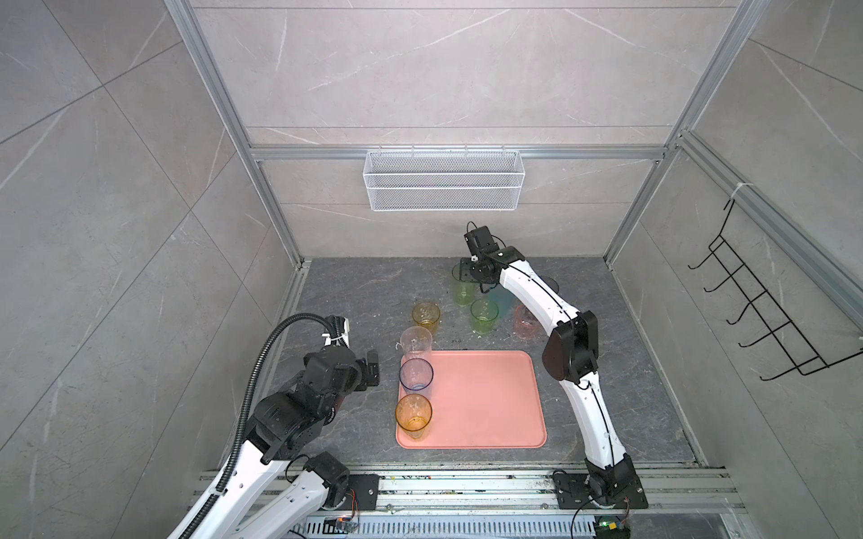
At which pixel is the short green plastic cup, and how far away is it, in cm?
(483, 313), 105.8 cm
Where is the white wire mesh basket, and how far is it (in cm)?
(400, 186), 96.0 cm
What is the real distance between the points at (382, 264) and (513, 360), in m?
0.586
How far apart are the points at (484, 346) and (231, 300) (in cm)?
72.6
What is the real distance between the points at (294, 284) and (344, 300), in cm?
25.5
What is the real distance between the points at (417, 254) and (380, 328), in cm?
34.9
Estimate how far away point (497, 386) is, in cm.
91.5
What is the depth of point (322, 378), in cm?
47.6
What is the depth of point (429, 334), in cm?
86.0
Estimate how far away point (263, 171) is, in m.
1.000
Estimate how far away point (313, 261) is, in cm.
124.2
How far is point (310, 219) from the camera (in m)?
1.140
